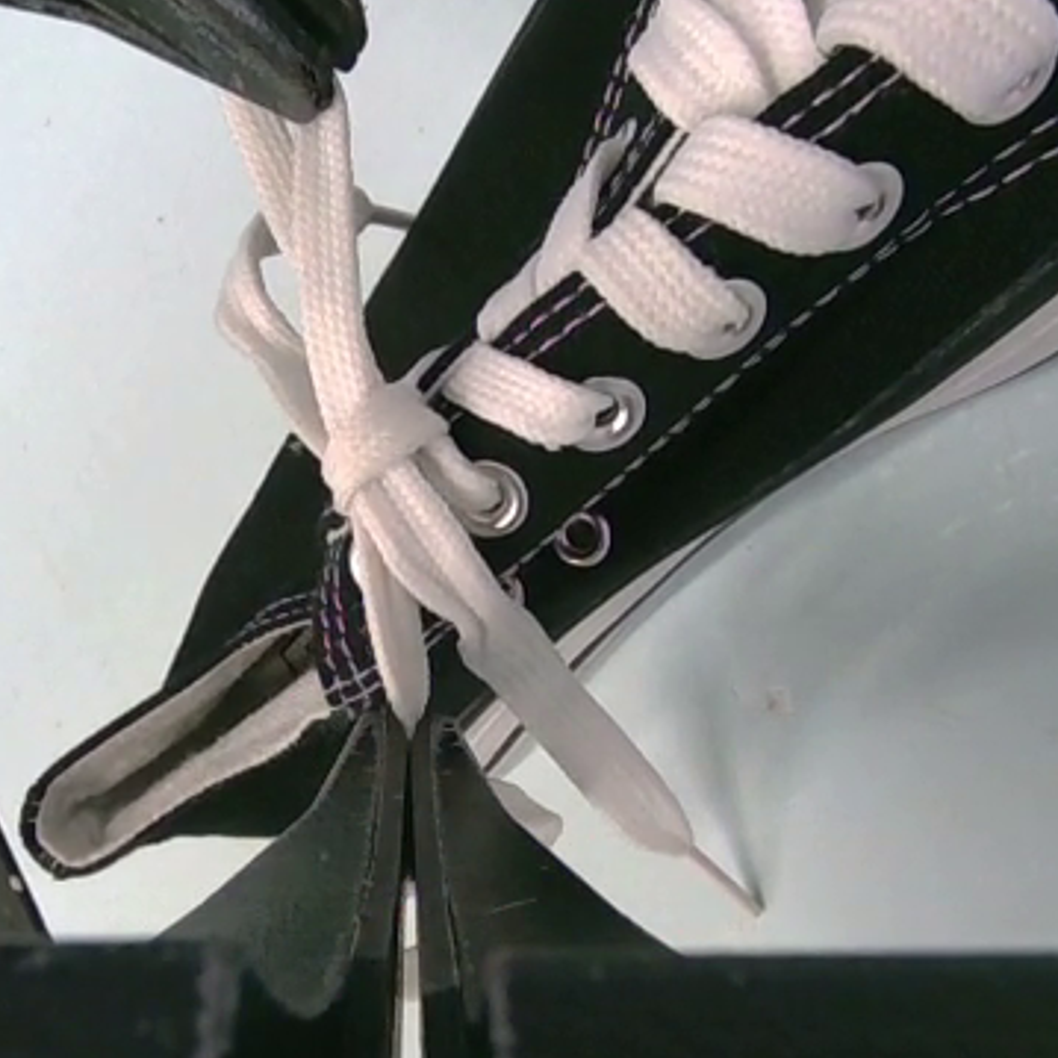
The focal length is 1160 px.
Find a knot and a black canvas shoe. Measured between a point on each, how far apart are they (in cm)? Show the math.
Knot: at (390, 428), depth ≈ 12.8 cm
Black canvas shoe: at (814, 157), depth ≈ 10.9 cm
Gap across the image ≈ 4.7 cm
Depth gap = 12.8 − 10.9 = 1.9 cm
Distance = √(gap across the image² + depth gap²) = √(4.7² + 1.9²) = 5.1 cm
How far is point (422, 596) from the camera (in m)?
0.135
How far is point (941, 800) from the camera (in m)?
0.167
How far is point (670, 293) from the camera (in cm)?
11.9
